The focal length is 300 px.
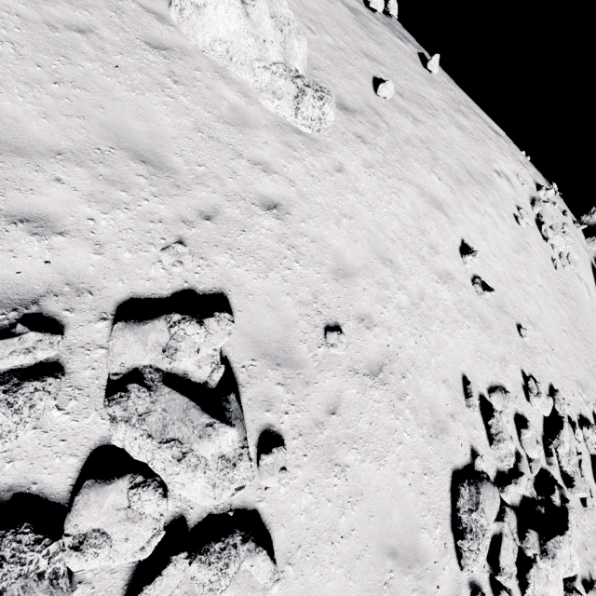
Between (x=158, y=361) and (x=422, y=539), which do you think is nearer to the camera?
(x=158, y=361)

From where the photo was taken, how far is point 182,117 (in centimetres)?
590

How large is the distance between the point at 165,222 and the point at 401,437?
6045 millimetres

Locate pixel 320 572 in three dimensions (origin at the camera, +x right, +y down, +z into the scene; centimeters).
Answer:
(33, 396, 430)

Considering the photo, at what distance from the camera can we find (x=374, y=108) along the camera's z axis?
10477 millimetres

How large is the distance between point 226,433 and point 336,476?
91.5 inches

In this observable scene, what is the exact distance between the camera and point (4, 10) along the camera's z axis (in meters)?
4.80

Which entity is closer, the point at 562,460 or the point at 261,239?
the point at 261,239

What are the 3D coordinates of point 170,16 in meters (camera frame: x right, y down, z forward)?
(-2.95, -6.54, 6.91)

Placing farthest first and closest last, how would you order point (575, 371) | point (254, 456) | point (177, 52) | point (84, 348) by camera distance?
point (575, 371)
point (177, 52)
point (254, 456)
point (84, 348)

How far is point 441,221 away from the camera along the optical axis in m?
10.2

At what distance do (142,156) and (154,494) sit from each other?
5.04 m

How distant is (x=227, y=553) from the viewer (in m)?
3.63

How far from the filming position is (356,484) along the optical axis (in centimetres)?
512

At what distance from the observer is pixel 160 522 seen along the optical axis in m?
3.38

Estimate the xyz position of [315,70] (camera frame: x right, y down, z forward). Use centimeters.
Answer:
(54, -713, 934)

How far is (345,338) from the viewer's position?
235 inches

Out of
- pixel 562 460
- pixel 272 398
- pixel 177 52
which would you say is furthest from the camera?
pixel 562 460

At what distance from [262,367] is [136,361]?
1.90 meters

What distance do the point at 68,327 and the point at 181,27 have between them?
290 inches

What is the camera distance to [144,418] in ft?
11.2

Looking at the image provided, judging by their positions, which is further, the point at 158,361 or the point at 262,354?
the point at 262,354

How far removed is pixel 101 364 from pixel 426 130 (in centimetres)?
1370
